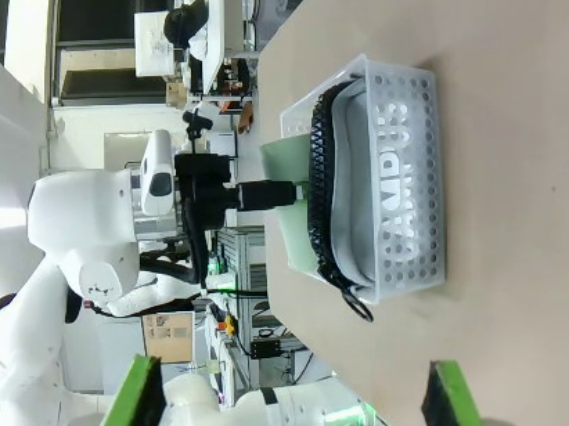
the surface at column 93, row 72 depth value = 508 cm
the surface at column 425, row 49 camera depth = 47 cm
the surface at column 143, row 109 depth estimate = 531 cm
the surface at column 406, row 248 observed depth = 44 cm
